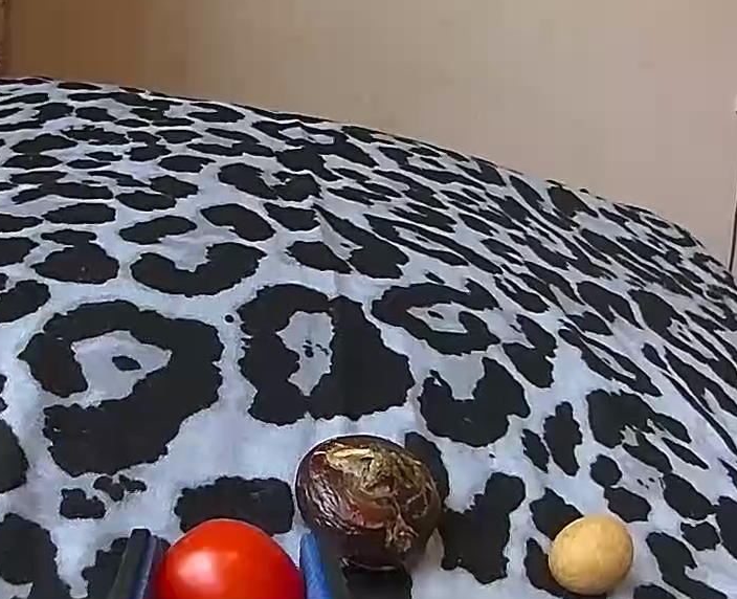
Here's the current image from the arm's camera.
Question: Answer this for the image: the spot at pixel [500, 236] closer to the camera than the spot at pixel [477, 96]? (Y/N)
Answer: Y

